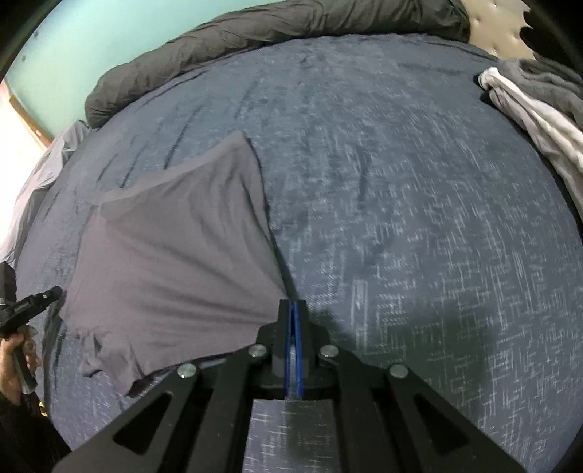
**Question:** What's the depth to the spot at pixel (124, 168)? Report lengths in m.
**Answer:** ~0.334 meters

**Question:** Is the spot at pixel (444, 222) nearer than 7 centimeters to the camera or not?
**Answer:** No

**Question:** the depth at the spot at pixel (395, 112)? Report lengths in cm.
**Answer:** ~22.8 centimeters

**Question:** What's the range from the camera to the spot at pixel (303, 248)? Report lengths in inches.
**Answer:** ~7.0 inches

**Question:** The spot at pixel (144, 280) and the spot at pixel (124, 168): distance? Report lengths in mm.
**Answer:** ~294 millimeters

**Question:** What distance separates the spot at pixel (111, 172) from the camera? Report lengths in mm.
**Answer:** ~350 millimeters

